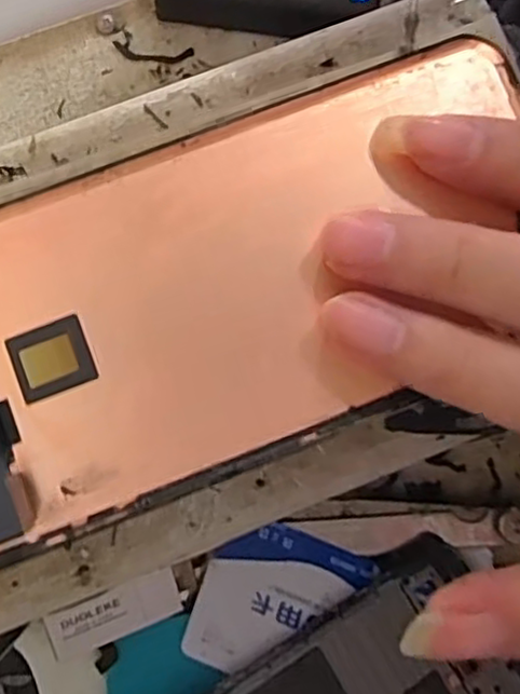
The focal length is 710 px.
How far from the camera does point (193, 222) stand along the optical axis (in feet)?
0.53

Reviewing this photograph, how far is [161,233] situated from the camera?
0.526ft

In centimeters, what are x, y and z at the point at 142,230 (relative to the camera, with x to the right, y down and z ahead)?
(-2.7, -2.7, 16.0)

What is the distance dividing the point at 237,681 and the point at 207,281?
0.552ft

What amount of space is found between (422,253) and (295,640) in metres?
0.17

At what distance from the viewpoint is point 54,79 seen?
0.28 meters

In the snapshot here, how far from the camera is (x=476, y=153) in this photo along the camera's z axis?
0.532 ft

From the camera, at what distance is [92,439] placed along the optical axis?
0.16 m

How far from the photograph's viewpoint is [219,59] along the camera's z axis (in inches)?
11.57

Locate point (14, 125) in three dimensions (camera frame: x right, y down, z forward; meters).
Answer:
(-0.105, -0.095, 0.280)

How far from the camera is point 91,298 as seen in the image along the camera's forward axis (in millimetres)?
158

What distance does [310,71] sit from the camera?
223mm

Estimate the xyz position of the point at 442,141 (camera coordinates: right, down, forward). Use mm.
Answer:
(40, -47, 163)

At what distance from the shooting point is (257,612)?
279 millimetres
